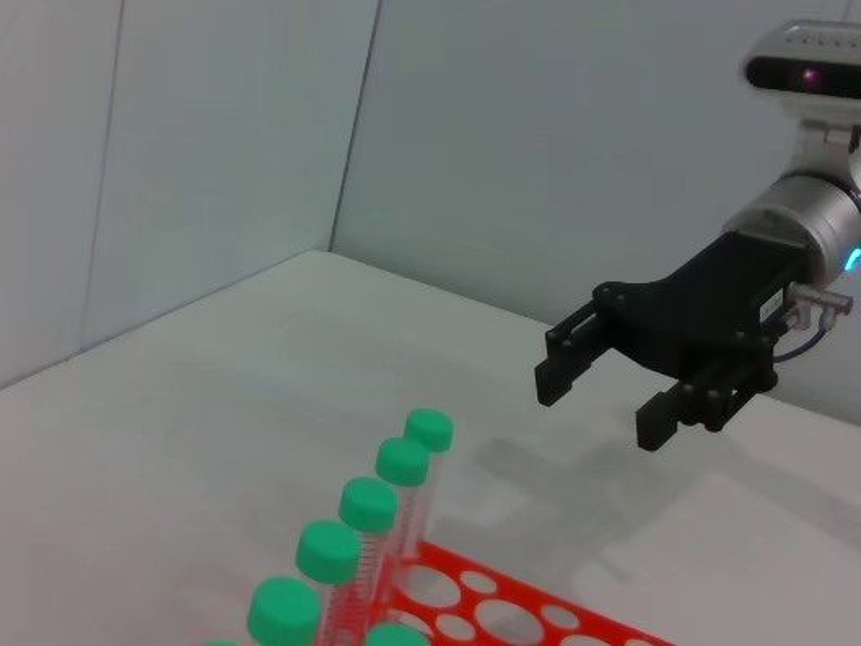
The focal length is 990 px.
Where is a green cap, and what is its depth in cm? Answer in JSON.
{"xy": [284, 606], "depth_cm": 28.9}
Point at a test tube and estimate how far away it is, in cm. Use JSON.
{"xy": [331, 547], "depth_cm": 32.3}
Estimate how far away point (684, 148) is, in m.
0.872
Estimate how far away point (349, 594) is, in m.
0.361
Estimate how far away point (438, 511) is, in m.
0.583
